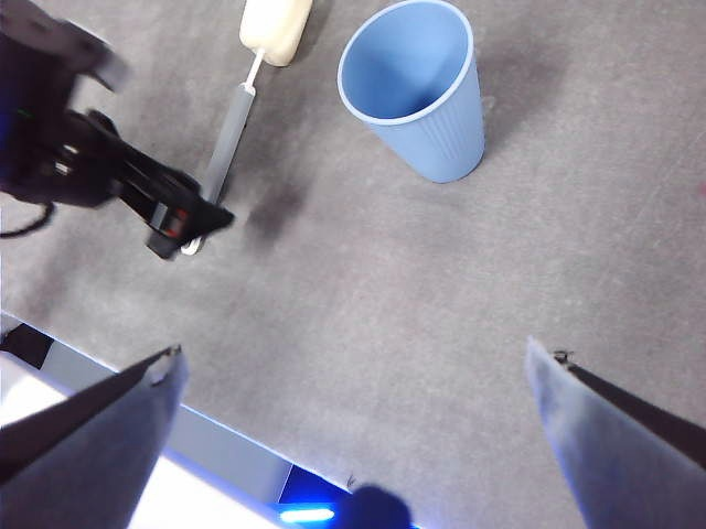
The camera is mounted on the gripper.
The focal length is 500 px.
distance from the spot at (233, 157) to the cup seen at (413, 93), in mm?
The distance is about 197 mm.

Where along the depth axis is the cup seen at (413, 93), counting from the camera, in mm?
Close to 360 mm.

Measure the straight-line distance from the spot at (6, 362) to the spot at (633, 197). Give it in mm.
I get 594 mm.

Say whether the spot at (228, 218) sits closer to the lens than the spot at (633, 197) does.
no

